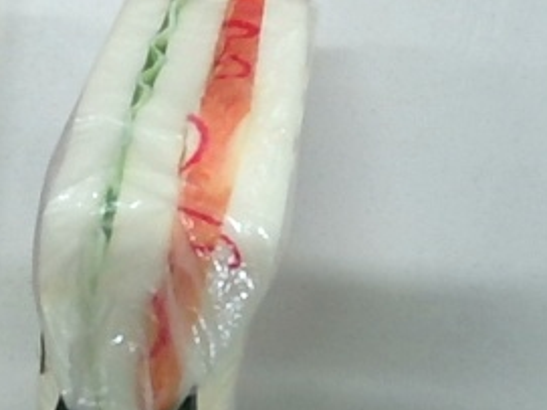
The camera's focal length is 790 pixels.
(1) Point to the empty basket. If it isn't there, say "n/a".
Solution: n/a
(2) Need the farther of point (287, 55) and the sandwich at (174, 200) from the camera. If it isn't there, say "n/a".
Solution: point (287, 55)
